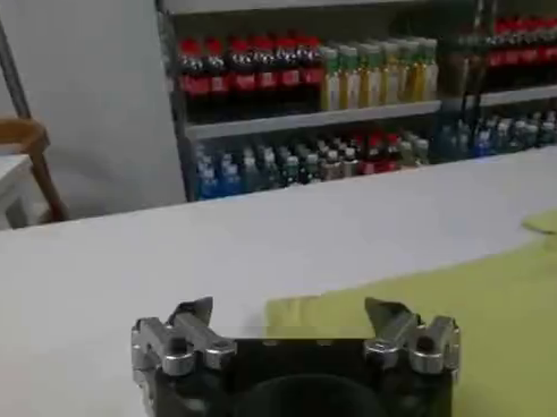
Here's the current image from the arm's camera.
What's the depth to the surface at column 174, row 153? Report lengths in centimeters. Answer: About 173 centimeters.
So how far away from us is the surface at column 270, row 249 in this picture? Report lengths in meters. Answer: The surface at column 270, row 249 sits about 0.39 meters away.
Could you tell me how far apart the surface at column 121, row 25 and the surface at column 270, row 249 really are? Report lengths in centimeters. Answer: ~148 centimeters
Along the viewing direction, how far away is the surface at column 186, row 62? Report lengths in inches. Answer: 44 inches from the camera.
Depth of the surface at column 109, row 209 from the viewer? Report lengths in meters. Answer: It's about 1.78 meters away.
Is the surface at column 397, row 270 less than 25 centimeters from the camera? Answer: no
